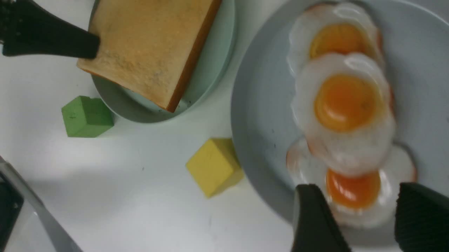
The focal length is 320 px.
(1) Taking error as where the robot ended minus where it should be, in image x increasing rightward: if it should be at the yellow cube near (212,165) but ended at the green block near (86,113), is the error positive or negative?
[1] positive
[2] negative
Solution: [2]
(2) If the image is revealed gradually from the bottom up, which of the green block near (86,113) or the yellow cube near (212,165) appears first?
[1] the yellow cube
[2] the green block
Solution: [1]
(3) If this photo were flipped left to right, would the green block near (86,113) appear to the left or right of the yellow cube near (212,165)?
[1] right
[2] left
Solution: [1]
(4) Would the part of the grey plate near (412,23) be in the half of this photo touching the neighbouring image if the neighbour went on the left?
[1] no
[2] yes
Solution: [1]
(5) Ranking the objects by how close they appear to the image's bottom edge, closest first, does the yellow cube near (212,165) rank above the green block near (86,113)?
[1] no
[2] yes
Solution: [2]
